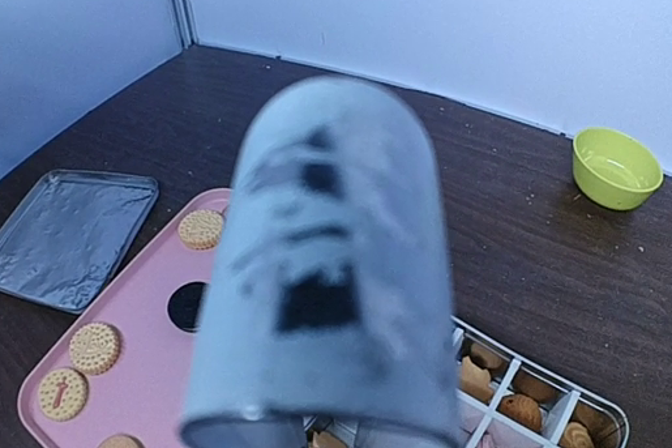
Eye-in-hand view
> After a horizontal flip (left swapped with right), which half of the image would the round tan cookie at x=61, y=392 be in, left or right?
Right
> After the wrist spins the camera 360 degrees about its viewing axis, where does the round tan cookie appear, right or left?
Left
